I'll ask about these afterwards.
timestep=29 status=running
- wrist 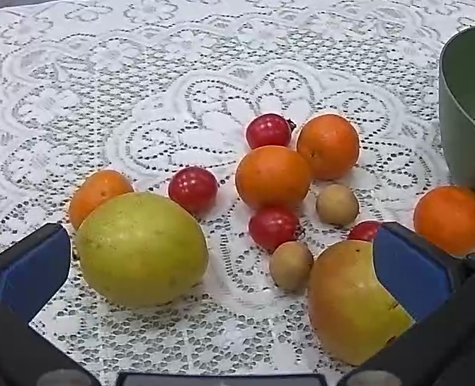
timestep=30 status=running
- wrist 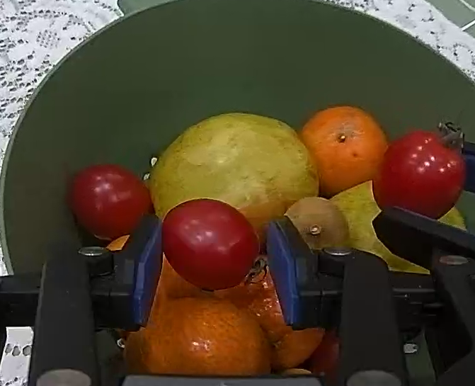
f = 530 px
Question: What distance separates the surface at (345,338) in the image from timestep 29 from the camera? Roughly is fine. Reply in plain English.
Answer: Its depth is about 9 inches.

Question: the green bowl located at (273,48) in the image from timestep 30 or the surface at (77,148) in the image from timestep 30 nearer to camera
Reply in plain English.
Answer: Going with the surface at (77,148) in the image from timestep 30.

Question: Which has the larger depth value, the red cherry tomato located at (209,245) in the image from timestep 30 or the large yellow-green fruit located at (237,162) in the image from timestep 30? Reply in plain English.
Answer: The large yellow-green fruit is more distant.

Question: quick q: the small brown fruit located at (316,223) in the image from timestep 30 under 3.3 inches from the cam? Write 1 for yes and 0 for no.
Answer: 0

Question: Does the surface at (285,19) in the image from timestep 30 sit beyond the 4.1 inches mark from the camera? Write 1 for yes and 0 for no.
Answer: 1

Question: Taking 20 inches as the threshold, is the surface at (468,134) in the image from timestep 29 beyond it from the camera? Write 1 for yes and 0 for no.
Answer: 0

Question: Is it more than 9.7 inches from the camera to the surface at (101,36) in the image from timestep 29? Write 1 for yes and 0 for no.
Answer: 1

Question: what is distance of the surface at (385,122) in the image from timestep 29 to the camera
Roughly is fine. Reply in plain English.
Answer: Looks like 16 inches.

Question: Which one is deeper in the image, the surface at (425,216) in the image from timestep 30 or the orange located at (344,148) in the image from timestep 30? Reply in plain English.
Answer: I'd go with the orange located at (344,148) in the image from timestep 30.

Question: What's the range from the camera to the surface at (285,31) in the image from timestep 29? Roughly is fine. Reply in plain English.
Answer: 20 inches from the camera.

